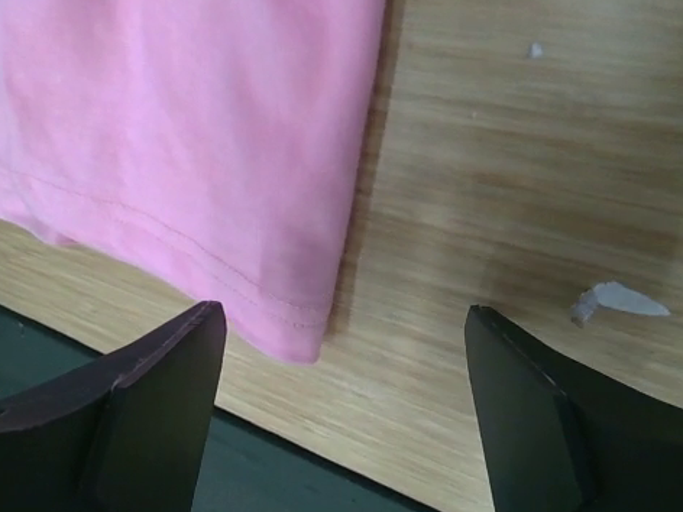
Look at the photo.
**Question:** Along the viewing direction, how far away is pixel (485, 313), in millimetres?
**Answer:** Roughly 137 millimetres.

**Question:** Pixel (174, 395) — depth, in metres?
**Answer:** 0.110 metres from the camera.

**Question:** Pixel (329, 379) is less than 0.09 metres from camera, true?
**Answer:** no

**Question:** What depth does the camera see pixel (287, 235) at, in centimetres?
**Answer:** I'd estimate 16.7 centimetres.

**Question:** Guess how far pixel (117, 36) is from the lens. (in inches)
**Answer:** Roughly 7.2 inches.

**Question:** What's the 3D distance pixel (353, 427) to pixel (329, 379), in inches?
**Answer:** About 0.8 inches apart.

